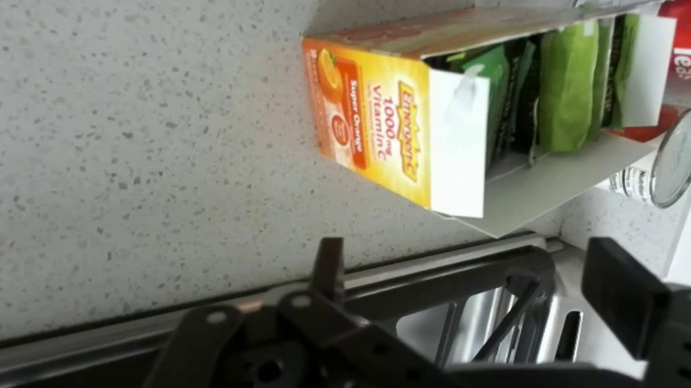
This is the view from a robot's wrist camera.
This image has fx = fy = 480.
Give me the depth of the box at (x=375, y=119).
Looks like 23 cm.

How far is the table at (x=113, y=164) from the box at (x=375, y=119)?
Approximately 13 cm.

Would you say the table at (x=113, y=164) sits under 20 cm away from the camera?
nope

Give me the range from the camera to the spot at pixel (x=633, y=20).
About 28 cm from the camera.

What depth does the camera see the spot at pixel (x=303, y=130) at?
That's 29 cm.

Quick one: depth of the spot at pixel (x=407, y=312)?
Looks like 32 cm.

